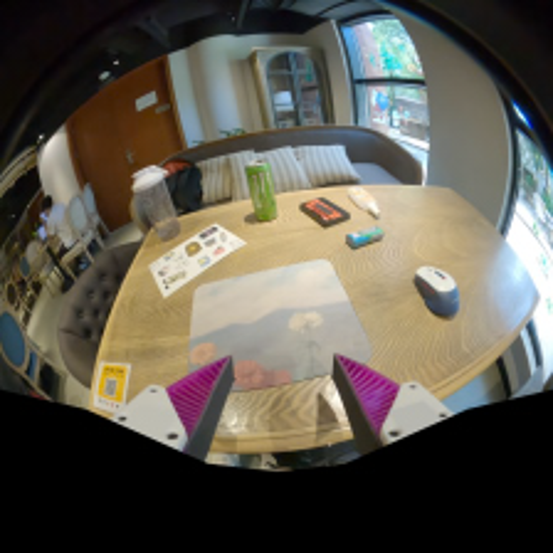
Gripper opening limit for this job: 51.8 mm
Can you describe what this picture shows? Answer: A gripper with two purple-lined fingers faces a wooden table holding several small items, with a cushioned sofa behind it in a café-like room.
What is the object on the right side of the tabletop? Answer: It is a computer mouse with a white top and grey sides.
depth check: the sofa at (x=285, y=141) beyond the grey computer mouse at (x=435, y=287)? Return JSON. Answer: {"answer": true}
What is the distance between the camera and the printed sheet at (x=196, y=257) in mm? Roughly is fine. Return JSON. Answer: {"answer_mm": 469}
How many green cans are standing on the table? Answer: Just one
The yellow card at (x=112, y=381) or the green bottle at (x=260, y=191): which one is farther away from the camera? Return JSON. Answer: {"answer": "green bottle"}
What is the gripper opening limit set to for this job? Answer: 51.8 mm
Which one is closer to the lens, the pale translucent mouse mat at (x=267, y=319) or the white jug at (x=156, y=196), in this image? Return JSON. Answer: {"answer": "pale translucent mouse mat"}
